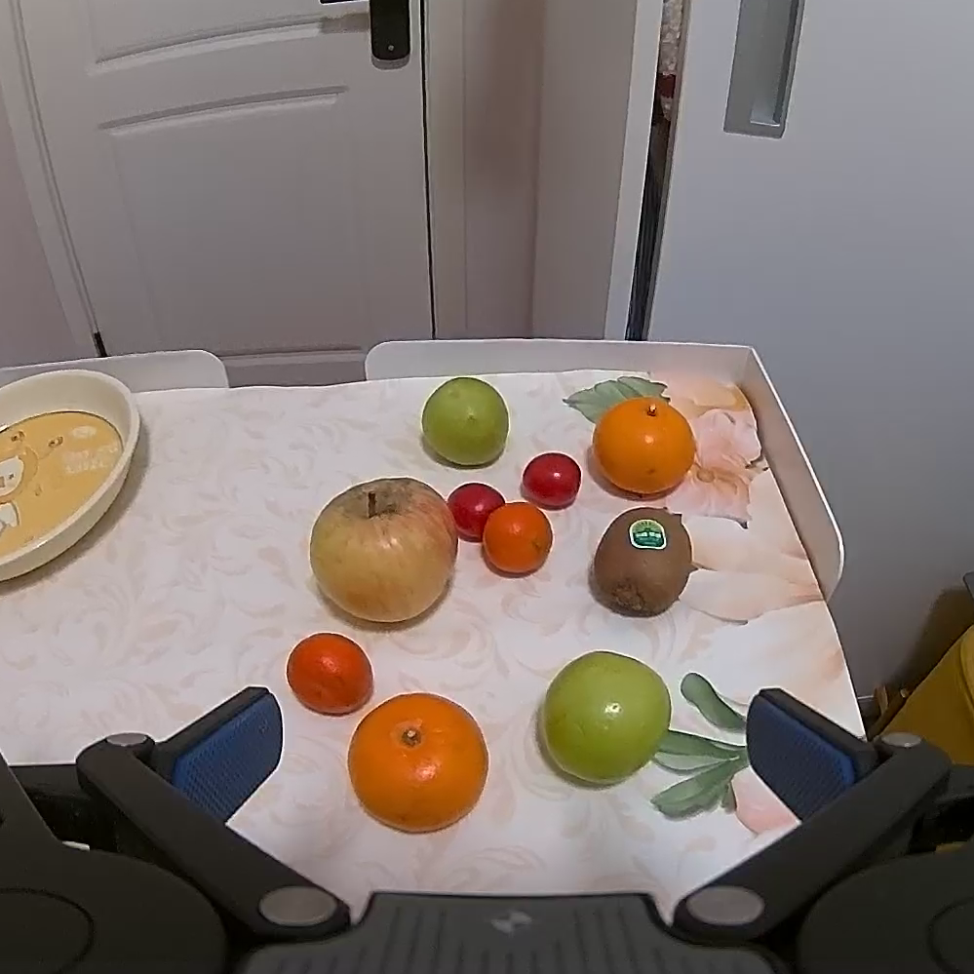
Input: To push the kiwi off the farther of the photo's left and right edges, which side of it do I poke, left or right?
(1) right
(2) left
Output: 1
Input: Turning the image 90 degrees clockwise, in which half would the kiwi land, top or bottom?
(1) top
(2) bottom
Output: 2
